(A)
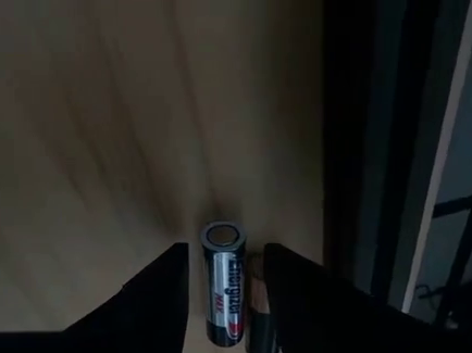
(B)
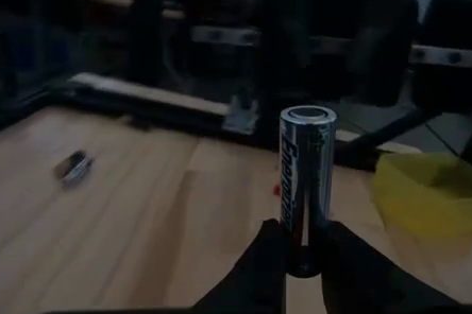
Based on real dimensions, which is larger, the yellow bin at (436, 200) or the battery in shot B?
the yellow bin
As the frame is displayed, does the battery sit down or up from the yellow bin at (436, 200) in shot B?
up
